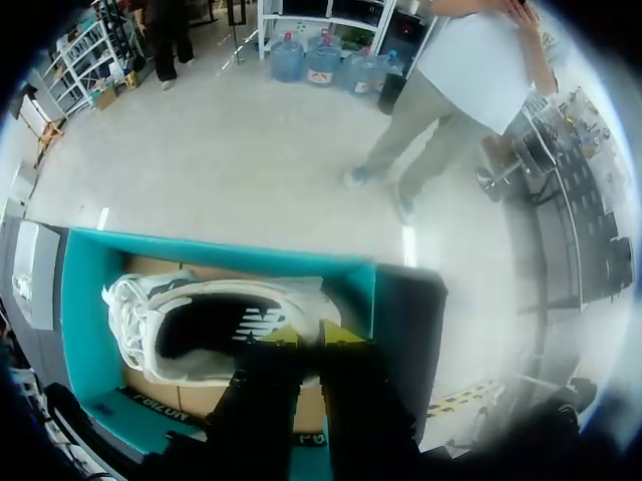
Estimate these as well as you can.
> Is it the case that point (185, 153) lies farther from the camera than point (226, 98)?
No
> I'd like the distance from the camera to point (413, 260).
111.6 cm
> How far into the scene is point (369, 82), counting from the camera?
139.6 cm
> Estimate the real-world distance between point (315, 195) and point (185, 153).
95.8 cm
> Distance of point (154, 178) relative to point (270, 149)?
82.5 cm
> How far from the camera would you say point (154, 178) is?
108.4 cm
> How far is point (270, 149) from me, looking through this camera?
121.4 cm
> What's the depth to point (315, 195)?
114.7 cm
